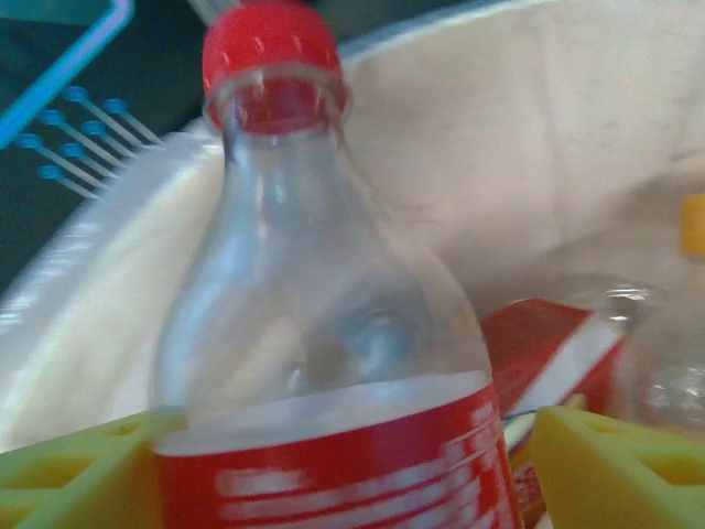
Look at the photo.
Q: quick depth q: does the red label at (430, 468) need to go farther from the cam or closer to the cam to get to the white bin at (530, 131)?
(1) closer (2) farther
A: (2)
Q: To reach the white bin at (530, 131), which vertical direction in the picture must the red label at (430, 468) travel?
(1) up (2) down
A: (1)
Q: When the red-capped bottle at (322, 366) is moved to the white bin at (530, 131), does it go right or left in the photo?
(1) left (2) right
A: (2)
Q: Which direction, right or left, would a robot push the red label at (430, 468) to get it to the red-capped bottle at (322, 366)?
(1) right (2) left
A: (2)
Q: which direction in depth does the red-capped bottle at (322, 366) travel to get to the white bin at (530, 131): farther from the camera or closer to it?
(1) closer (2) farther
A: (2)
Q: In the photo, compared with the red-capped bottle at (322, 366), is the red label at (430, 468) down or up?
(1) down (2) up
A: (1)
